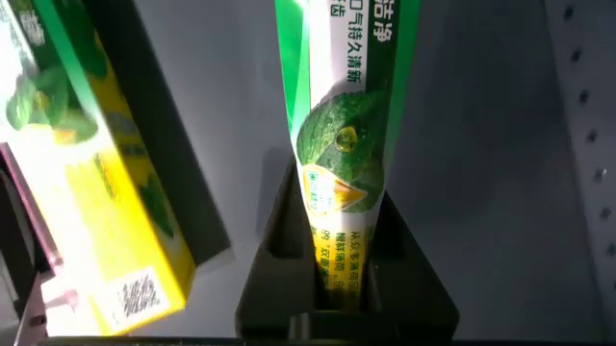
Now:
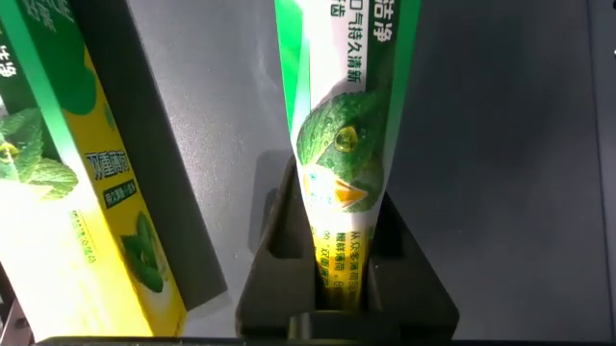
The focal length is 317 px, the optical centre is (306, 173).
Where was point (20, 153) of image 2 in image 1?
[50, 103]
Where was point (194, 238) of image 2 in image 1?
[199, 199]
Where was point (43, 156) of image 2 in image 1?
[69, 105]
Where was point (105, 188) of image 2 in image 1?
[121, 143]
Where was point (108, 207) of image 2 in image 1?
[124, 158]
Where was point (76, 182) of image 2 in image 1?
[96, 128]
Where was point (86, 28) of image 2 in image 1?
[95, 14]
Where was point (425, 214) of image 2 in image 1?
[409, 169]
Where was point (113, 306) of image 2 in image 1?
[132, 239]
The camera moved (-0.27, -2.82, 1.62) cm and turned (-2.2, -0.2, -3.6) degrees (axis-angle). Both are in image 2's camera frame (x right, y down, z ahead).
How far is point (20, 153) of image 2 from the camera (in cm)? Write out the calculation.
Match in image 1: (50, 103)
Lens distortion: small
Without the rotation = (50, 103) rotated by (2.2, 0.2, 3.6) degrees = (55, 74)
Parallax in y = 74 - 153 = -79 px
Pixels from centre = 74 - 173 = -99 px
Depth = (focal length * move down - pixels from centre * move ahead) / parallax = (317 * (-2.82) - (-99) * 1.62) / (-79) = (-893.94 - (-160.38)) / (-79) = -733.56 / (-79) = 9.3 cm
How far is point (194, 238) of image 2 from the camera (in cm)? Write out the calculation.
Match in image 1: (199, 199)
Lens distortion: small
Without the rotation = (199, 199) rotated by (2.2, 0.2, 3.6) degrees = (199, 180)
Parallax in y = 180 - 238 = -58 px
Pixels from centre = 180 - 173 = 7 px
Depth = (focal length * move down - pixels from centre * move ahead) / parallax = (317 * (-2.82) - 7 * 1.62) / (-58) = (-893.94 - 11.34) / (-58) = -905.28 / (-58) = 15.6 cm
